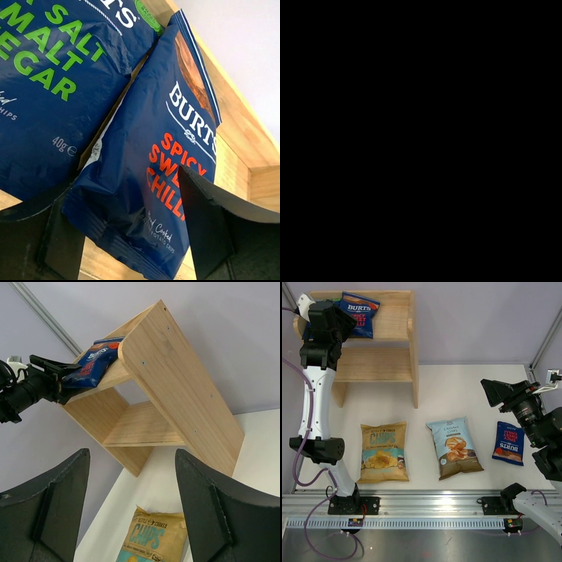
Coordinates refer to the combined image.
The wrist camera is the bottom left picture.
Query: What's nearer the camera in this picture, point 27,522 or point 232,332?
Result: Point 27,522.
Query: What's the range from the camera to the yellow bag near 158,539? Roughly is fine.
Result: About 574mm.
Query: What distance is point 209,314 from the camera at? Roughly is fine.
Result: About 609mm.
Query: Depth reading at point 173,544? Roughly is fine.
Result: About 557mm.
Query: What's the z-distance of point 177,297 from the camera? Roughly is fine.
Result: About 615mm.
